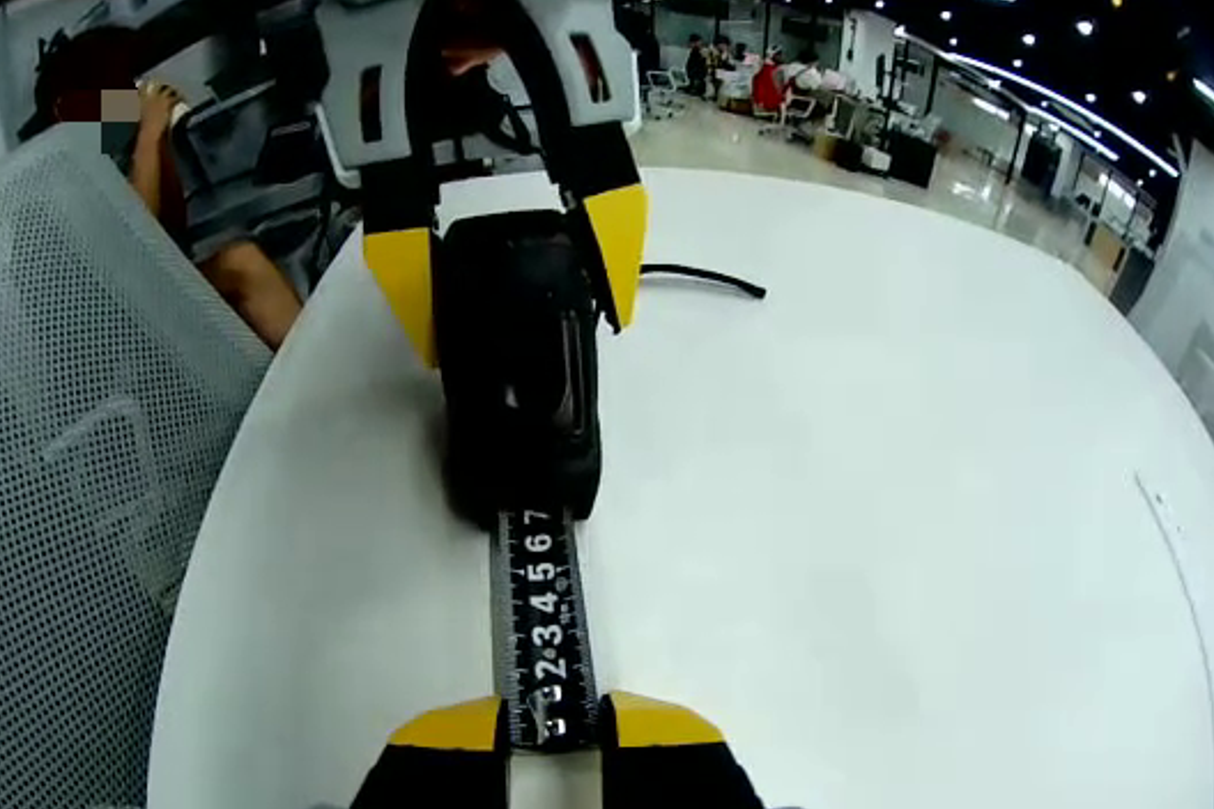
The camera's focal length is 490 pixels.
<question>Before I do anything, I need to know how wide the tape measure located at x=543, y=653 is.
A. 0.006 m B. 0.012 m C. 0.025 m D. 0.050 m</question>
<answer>C</answer>
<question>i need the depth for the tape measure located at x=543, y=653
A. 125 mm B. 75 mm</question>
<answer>A</answer>
